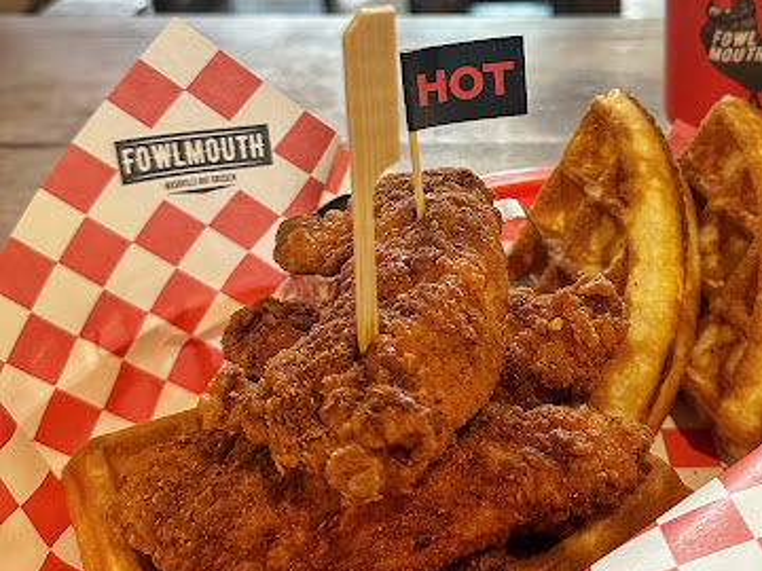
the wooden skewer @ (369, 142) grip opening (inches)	0.5
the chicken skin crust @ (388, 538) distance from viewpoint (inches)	13.1
